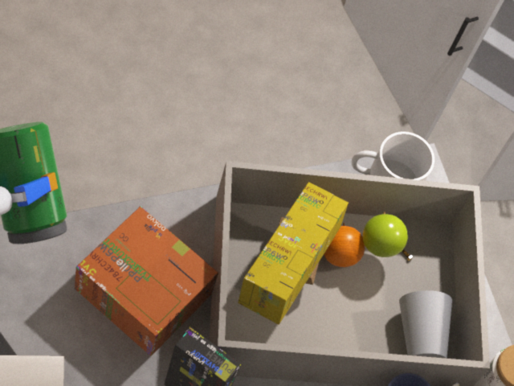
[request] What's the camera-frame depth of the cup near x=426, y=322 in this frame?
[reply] 1.95 m.
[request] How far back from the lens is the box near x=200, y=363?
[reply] 1.76 m.
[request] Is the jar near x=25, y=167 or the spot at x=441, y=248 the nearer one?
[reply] The jar near x=25, y=167.
